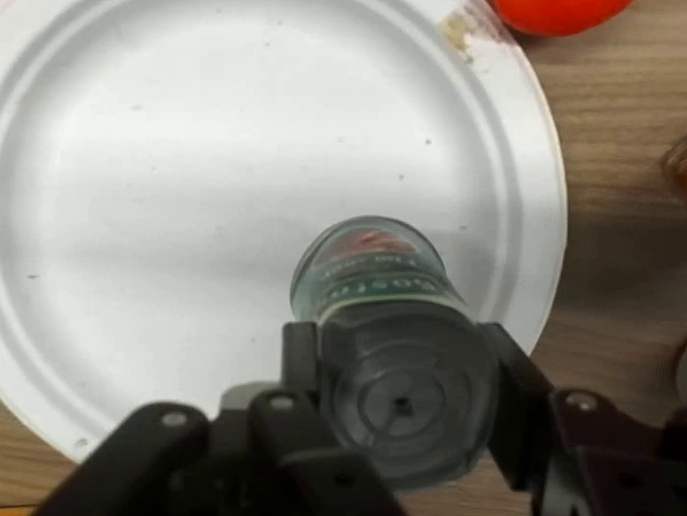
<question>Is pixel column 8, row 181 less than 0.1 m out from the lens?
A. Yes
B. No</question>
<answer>B.</answer>
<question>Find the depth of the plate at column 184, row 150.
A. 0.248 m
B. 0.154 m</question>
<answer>A.</answer>
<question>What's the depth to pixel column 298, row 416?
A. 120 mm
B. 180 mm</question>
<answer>A.</answer>
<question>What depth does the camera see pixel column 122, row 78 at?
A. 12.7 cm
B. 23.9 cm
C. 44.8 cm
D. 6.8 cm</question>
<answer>B.</answer>
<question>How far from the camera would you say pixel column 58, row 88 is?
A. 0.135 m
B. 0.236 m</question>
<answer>B.</answer>
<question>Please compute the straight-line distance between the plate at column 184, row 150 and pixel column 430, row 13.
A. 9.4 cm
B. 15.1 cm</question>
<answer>A.</answer>
